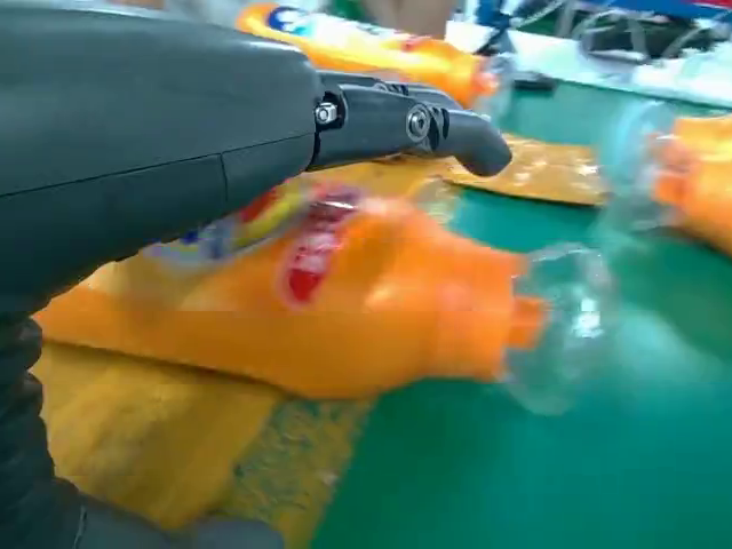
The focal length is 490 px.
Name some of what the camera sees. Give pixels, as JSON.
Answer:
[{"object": "bottle", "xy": [391, 310]}]

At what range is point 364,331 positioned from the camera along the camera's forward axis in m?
0.150

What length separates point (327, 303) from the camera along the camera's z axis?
0.151 meters

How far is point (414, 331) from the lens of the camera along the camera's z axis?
15.2 centimetres

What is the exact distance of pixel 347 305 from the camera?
0.151 m

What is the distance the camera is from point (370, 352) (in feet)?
0.497
